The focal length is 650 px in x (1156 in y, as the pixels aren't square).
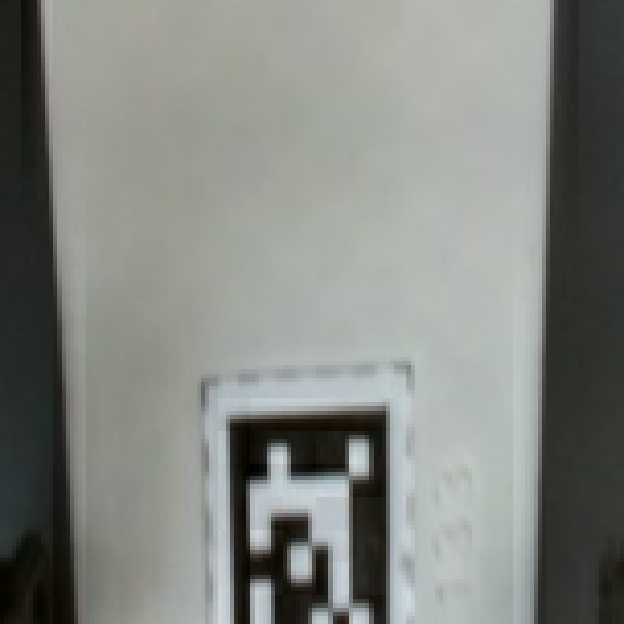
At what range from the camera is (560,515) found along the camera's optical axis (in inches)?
4.69

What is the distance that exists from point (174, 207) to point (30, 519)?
0.176 feet

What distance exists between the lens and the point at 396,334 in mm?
81

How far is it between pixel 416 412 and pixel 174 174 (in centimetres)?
3.4

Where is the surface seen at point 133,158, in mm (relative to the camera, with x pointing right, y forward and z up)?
(-21, 75, 10)

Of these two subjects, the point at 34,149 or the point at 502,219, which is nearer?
the point at 502,219

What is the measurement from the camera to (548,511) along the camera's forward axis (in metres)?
0.119

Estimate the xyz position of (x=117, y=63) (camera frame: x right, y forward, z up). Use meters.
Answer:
(-0.022, 0.073, 0.016)

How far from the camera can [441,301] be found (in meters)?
0.081

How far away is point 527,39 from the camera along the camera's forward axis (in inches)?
3.05

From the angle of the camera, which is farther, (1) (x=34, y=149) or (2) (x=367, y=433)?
(1) (x=34, y=149)

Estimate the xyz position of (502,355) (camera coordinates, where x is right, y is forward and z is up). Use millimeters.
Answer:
(24, 82, -3)

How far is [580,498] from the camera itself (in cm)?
11.9

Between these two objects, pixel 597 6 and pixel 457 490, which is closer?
pixel 457 490

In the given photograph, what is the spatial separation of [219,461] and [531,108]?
0.045 metres

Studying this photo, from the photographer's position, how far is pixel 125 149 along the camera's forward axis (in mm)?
75

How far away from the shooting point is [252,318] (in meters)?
0.079

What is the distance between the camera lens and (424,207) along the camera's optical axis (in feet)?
0.259

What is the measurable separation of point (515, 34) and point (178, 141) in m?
0.040

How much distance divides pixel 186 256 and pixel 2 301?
0.149ft
